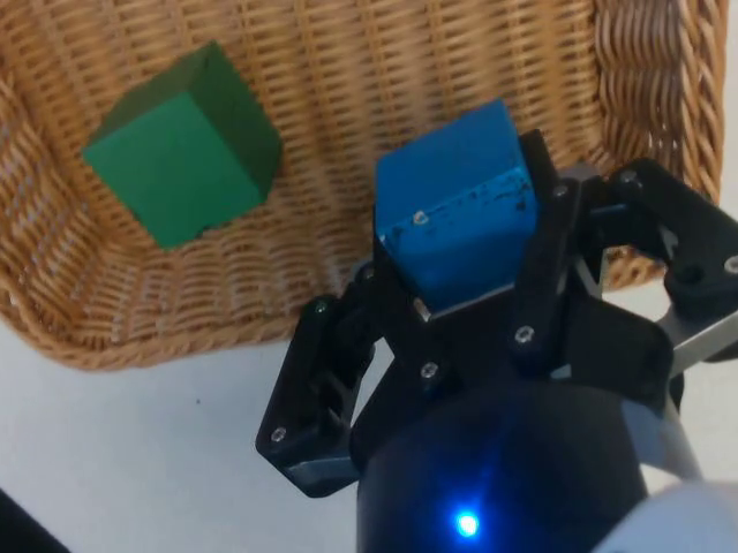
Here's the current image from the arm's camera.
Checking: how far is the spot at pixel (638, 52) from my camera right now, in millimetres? That's 258 mm.
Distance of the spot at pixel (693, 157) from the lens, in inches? Roughly 10.1 in from the viewpoint.
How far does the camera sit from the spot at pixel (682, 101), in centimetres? It's about 24.4 cm away.
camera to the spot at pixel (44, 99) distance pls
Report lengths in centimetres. It's 30.2 cm away.
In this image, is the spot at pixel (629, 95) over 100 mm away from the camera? Yep
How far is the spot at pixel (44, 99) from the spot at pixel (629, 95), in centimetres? Approximately 24.2 cm.
